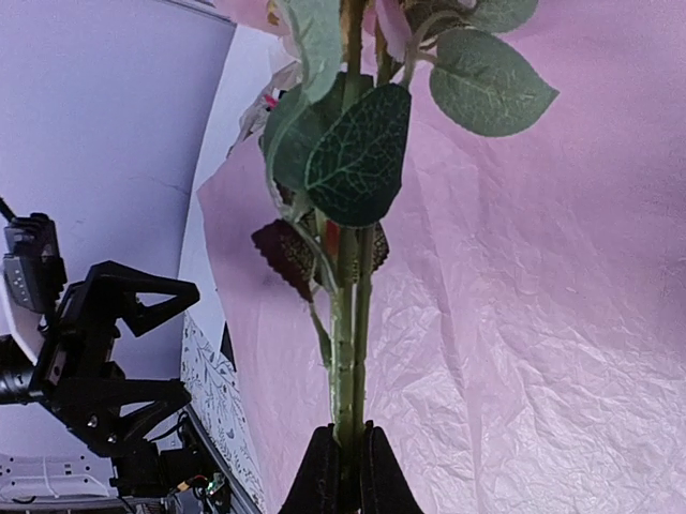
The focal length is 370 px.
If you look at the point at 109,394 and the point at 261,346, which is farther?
the point at 261,346

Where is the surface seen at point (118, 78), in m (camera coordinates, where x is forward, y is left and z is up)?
(0.500, 0.393, 0.307)

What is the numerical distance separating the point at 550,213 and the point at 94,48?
0.697 metres

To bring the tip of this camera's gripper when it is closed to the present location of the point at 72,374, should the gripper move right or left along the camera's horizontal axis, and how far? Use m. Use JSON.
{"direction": "left", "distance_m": 0.178}

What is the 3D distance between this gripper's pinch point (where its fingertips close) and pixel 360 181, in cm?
7.0

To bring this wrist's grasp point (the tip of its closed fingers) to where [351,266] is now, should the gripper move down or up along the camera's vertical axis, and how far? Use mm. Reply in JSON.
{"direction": "up", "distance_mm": 50}

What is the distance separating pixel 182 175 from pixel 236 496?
535mm

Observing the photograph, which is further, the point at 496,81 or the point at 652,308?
the point at 652,308

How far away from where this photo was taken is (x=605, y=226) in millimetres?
136

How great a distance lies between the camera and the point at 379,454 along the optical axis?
74 mm

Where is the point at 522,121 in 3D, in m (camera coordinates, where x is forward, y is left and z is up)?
(0.090, -0.050, 0.038)

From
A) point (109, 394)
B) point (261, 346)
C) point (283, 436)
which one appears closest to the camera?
point (109, 394)

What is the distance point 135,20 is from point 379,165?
69.4 centimetres

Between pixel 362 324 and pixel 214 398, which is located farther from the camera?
pixel 214 398

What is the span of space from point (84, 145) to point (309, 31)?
2.034 feet

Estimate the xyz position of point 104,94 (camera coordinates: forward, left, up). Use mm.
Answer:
(492, 412, 276)

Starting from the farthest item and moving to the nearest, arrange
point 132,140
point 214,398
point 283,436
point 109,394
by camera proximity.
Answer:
point 132,140 → point 214,398 → point 283,436 → point 109,394

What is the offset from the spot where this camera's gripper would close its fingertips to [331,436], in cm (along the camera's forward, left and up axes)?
(-1.2, 0.5, 0.8)

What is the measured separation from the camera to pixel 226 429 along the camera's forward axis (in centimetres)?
42.4

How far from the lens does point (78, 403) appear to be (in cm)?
15.2

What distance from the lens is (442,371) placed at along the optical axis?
7.78 inches

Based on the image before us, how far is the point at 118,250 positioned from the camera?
0.563 metres

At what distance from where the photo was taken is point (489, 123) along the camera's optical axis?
3.67 inches

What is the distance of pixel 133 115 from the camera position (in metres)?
0.534

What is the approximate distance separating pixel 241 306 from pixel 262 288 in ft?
0.134

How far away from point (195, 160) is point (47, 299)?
20.22 inches

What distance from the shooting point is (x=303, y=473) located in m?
0.067
